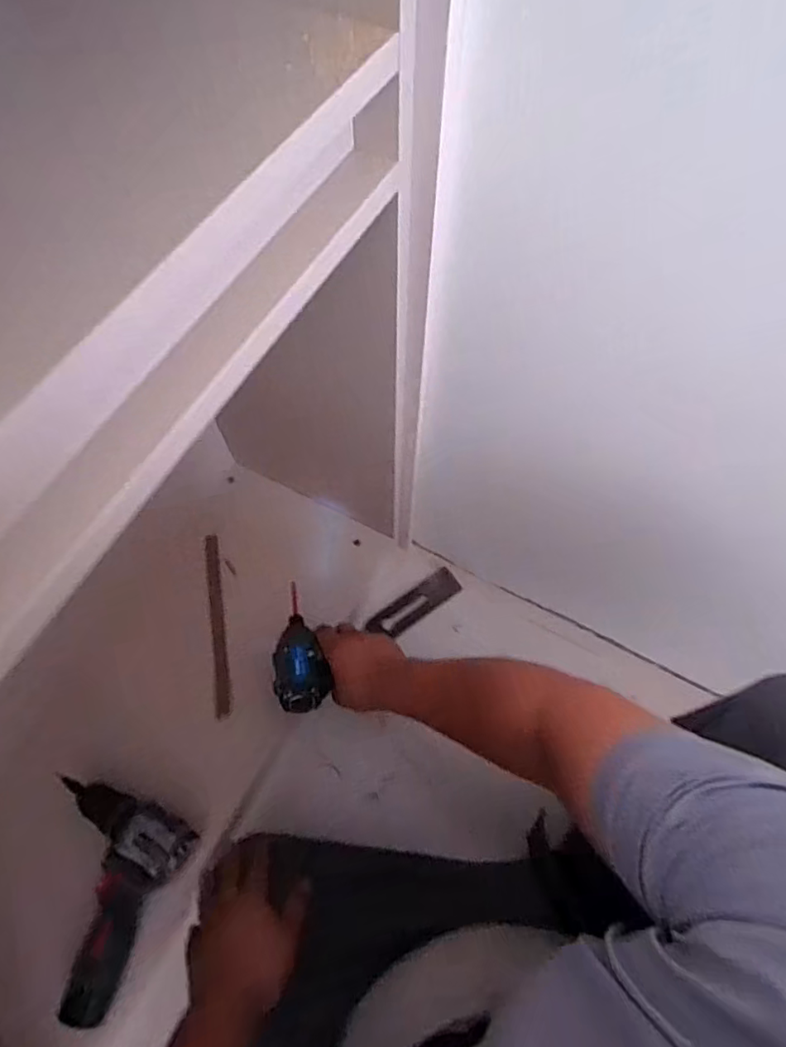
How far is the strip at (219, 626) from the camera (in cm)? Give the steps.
Edge pixels: (212, 534), (225, 718)
Actual span ≈ 27.1 cm
Span in the image = √((225 - 212)² + (718 - 534)²) = 184 px
Focal length ≈ 550 px
Depth = focal length × actual span / span in the image = 550 × 27.1 / 184 = 81.0 cm
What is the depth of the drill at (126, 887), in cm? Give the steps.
Edge pixels: (98, 782), (94, 1028)
Actual span ≈ 29.2 cm
Span in the image = √((98 - 94)² + (1028 - 782)²) = 246 px
Depth = focal length × actual span / span in the image = 550 × 29.2 / 246 = 65.3 cm
